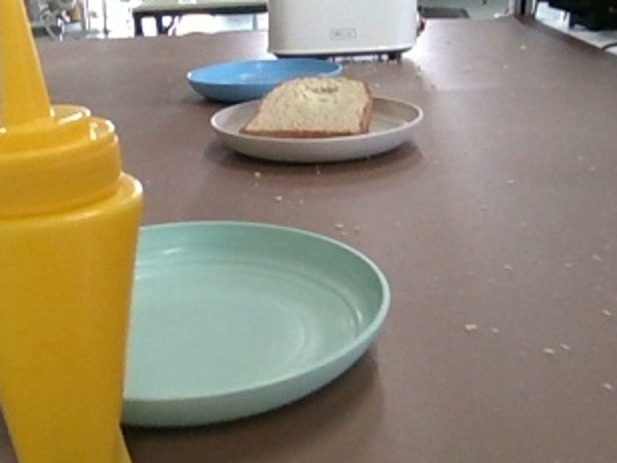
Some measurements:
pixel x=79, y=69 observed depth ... 124.9 centimeters.
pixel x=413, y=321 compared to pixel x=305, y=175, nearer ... Pixel x=413, y=321.
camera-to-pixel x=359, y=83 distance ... 80.6 centimeters.
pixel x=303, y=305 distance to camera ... 40.6 centimeters.
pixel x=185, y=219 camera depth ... 55.7 centimeters.
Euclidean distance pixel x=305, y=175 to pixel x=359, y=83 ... 18.9 centimeters.
